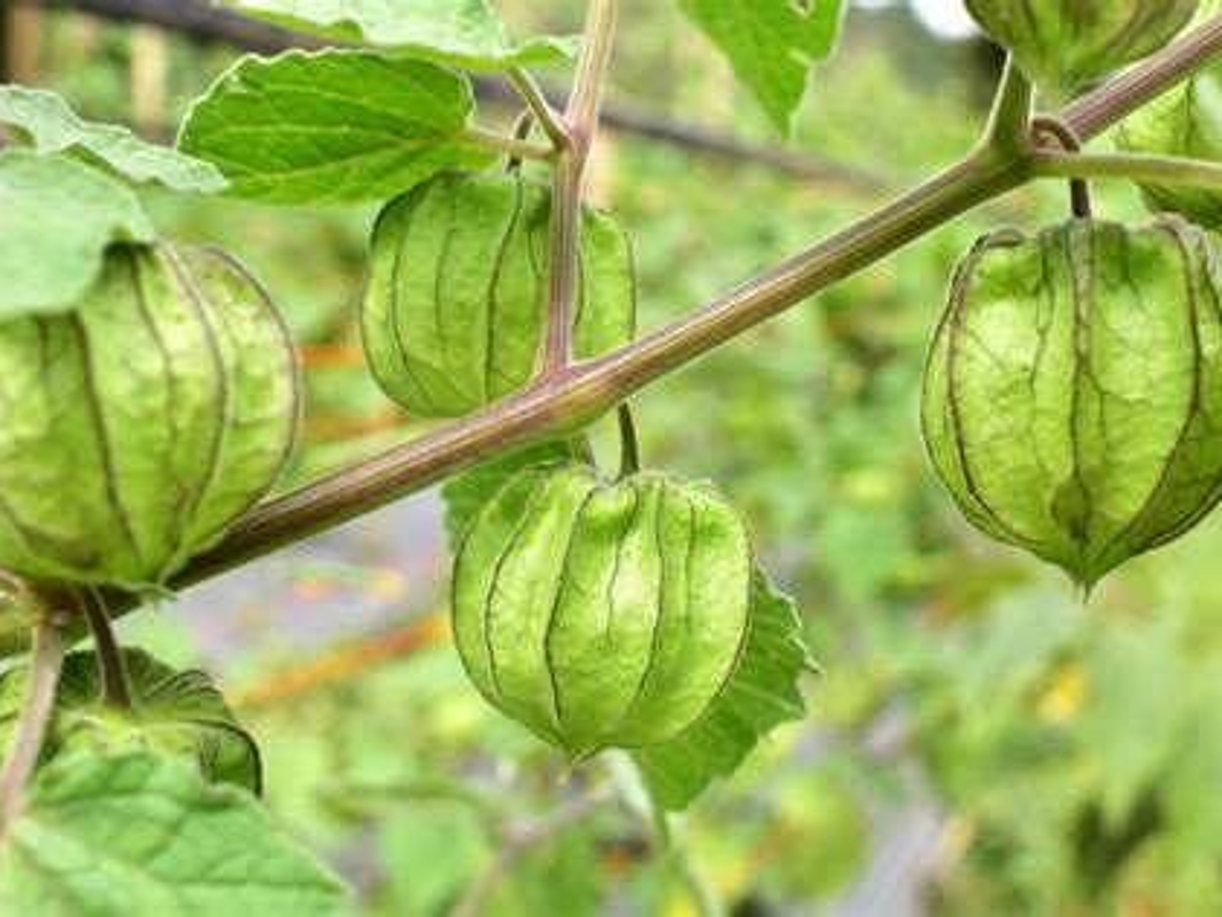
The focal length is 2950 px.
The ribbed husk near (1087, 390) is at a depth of 27.7 centimeters.
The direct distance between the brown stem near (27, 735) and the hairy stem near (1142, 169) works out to 11.4 centimeters.
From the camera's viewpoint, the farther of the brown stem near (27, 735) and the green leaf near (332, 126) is the green leaf.
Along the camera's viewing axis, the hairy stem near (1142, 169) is 27.6 centimeters out.
